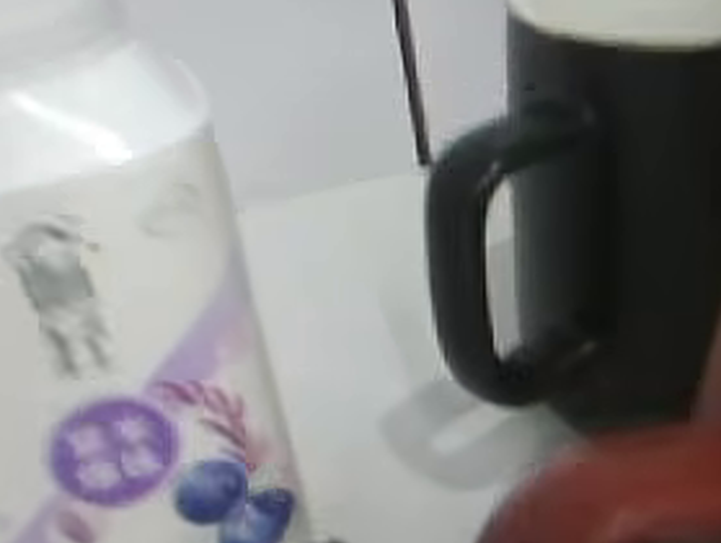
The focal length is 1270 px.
Point to the white yogurt bottle, then give the depth in centimetres. If it isn't there, say "None".

(42, 420), 19.3 centimeters

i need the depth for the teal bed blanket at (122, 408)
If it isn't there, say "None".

None

